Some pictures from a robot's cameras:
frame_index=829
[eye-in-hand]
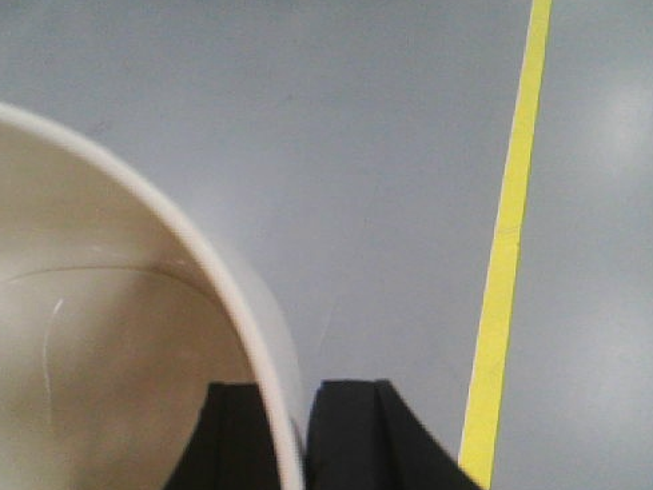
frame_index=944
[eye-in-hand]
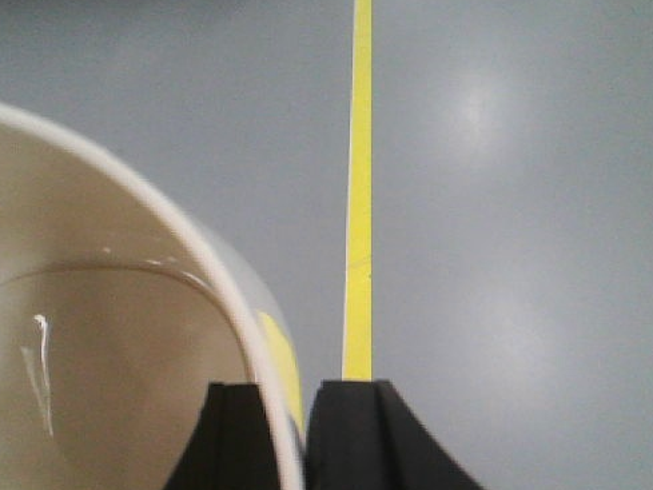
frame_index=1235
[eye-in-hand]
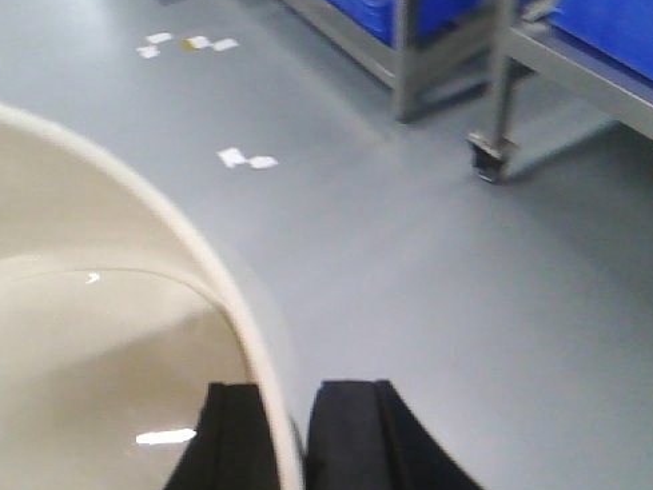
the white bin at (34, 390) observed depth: 18.2 cm
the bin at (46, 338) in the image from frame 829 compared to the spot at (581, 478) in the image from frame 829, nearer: The bin at (46, 338) in the image from frame 829
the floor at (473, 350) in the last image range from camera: 123.7 cm
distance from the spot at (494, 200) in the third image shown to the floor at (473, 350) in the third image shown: 39.4 cm
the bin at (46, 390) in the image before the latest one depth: 18.8 cm
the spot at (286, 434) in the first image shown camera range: 9.5 cm
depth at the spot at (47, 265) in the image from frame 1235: 18.5 cm
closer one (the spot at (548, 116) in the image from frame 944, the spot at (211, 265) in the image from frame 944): The spot at (211, 265) in the image from frame 944
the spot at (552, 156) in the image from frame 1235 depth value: 155.5 cm
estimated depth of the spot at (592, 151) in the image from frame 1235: 155.4 cm
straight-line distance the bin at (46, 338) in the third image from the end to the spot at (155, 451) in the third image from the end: 4.3 cm
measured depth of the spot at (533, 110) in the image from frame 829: 170.4 cm
